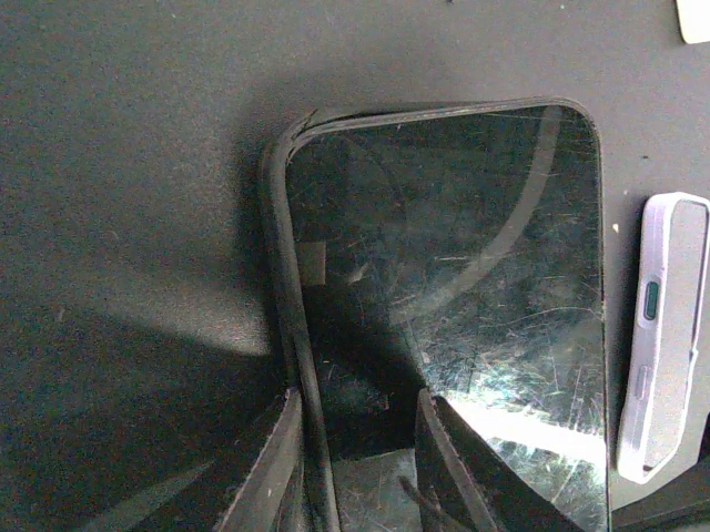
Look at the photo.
Looking at the lavender case at x=662, y=333 and pixel x=668, y=463, what sits nearer the lens is the lavender case at x=662, y=333.
Looking at pixel x=105, y=144 and pixel x=490, y=100, what sits nearer the lens is pixel x=105, y=144.
The camera is separated from the black phone case at x=276, y=255 by nine centimetres.
The distance between the camera and pixel x=168, y=225 comes out to eight centimetres.
The actual distance between pixel x=203, y=406 and the lavender case at x=662, y=333 is close to twenty-three centimetres.
Seen from the camera, pixel x=22, y=499 lies at a depth of seven centimetres.
Measured from the camera, pixel x=124, y=118 is seven centimetres away.
The z-distance from the camera to pixel x=203, y=406 is nine centimetres.
